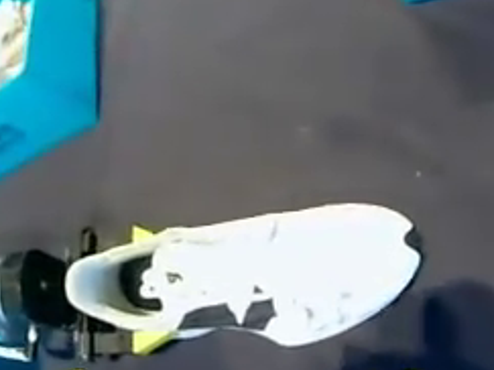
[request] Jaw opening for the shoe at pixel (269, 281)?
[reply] 9.3 centimeters
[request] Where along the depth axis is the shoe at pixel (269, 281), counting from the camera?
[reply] 31.3 centimeters
